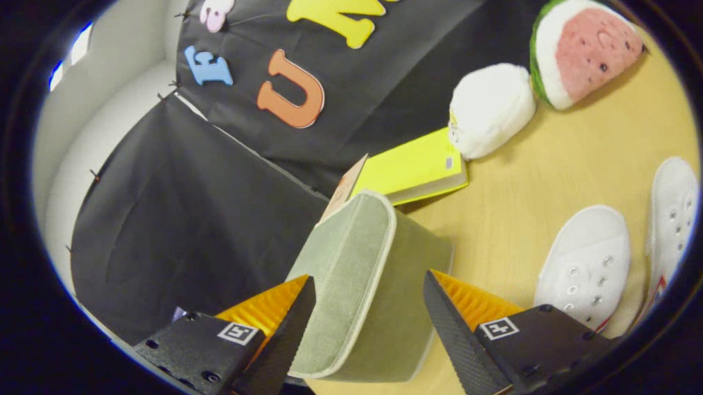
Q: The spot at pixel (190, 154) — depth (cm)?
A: 91.7cm
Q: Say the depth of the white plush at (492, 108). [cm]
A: 24.9cm
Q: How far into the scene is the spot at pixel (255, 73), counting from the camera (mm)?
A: 670mm
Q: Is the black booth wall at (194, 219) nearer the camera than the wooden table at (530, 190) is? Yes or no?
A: no
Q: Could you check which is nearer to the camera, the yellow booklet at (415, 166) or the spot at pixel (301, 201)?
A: the yellow booklet at (415, 166)
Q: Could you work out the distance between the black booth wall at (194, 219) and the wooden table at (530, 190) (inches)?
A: 46.8in
